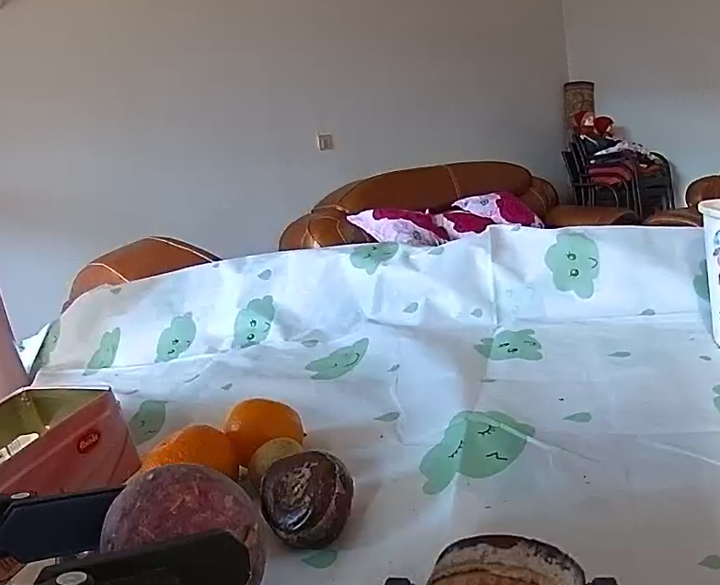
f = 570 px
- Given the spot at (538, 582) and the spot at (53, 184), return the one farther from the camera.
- the spot at (53, 184)
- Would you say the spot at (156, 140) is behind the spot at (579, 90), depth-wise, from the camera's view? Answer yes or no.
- no
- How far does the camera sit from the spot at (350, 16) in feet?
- 10.6 ft
